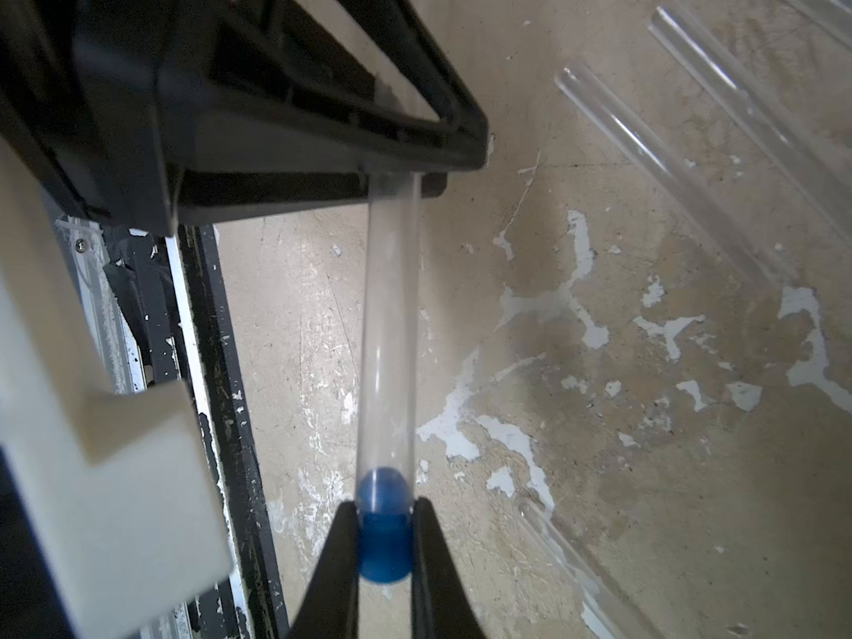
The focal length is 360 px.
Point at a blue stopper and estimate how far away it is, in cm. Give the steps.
Location: (385, 554)
Edge pixels: (359, 526), (412, 526)
Size in the image = 412 - 359 = 53 px
Real size ≈ 1.3 cm
Depth = focal length · real size / size in the image = 360 · 1.3 / 53 = 8.8 cm
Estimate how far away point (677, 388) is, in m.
0.19
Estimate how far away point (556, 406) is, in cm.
20.1
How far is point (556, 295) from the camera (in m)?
0.20
